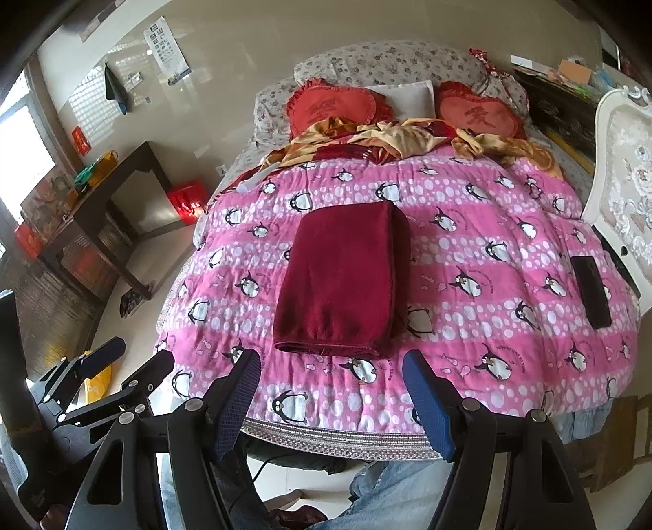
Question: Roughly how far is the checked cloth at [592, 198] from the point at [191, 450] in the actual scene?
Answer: no checked cloth visible

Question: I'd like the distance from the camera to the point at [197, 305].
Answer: approximately 0.439 meters

